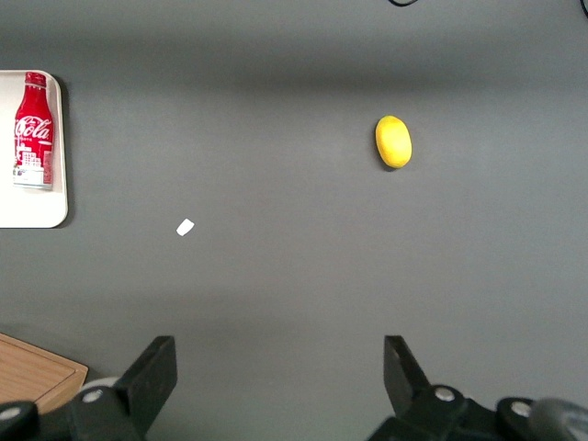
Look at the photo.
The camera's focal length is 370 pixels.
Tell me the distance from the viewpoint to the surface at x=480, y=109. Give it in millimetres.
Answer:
~572 millimetres.
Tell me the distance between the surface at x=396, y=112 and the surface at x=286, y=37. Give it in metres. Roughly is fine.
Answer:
~0.20 metres.
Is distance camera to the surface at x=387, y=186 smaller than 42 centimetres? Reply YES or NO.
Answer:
NO.
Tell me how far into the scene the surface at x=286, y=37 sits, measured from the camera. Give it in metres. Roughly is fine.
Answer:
~0.55 metres.
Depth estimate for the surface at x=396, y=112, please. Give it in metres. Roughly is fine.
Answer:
~0.57 metres.
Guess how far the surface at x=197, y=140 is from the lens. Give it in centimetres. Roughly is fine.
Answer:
~57 centimetres.
